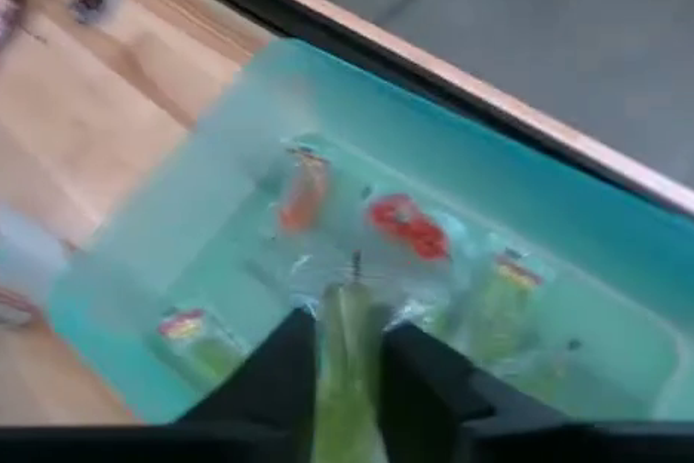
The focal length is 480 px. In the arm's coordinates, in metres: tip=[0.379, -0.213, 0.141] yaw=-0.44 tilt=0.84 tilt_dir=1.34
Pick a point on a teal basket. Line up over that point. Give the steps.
Teal basket: at (656, 290)
Going straight down, the gripper lands at: (387, 406)
Error right in the picture ≈ 0.124 m
Error up in the picture ≈ 0.044 m
Picture right, in the arm's axes = (cos(yaw), sin(yaw)) = (cos(-0.44), sin(-0.44)) = (0.905, -0.426)
Picture up, in the arm's axes = (-sin(yaw), cos(yaw)) = (0.426, 0.905)
Move = error right × picture right + error up × picture up = 0.124 × (0.905, -0.426) + 0.044 × (0.426, 0.905) = (0.131, -0.013) m
New position = tip + move = (0.379, -0.213) + (0.131, -0.013) = (0.510, -0.226) m
Length of the move = √(0.131² + (-0.013)²) = 0.132 m
Already lined up (within 0.02 m)? 0.132 ≥ 0.02, so no
